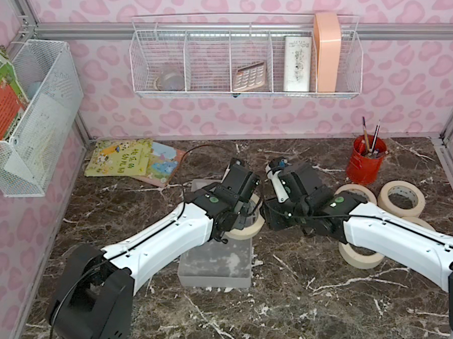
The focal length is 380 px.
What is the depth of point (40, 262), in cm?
101.6
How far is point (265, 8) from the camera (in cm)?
95.5
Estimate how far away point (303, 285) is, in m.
0.918
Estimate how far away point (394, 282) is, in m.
0.920
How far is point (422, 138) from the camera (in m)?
1.236
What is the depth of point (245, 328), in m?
0.855
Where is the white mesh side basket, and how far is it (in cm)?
(25, 165), 73.8 cm
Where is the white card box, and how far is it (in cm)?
(298, 50), 93.8 cm
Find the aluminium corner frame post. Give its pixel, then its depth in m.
(443, 142), 1.250 m
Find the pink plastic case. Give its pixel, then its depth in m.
(326, 26), 0.833 m
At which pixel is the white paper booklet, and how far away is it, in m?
(37, 161), 0.726 m
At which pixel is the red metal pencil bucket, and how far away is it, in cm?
(365, 159), 103.6 cm
